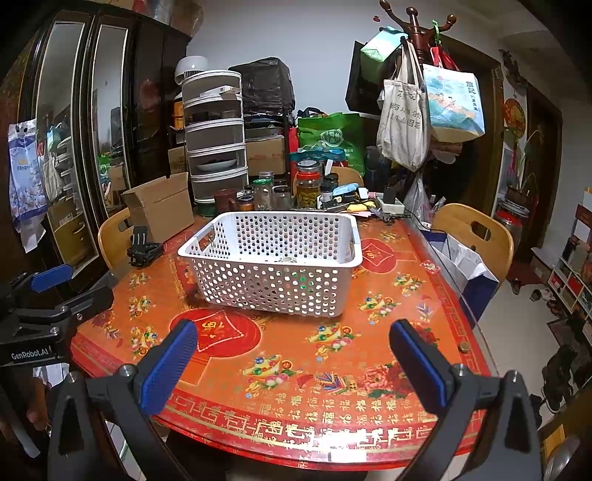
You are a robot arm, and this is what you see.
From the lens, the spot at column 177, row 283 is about 0.487 metres away.
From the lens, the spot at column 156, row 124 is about 1.050 metres away.
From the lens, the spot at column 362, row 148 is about 1.196 metres away.
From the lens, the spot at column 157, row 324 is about 0.373 metres away.
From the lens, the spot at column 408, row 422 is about 0.205 metres away.
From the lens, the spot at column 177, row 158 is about 1.169 metres away.
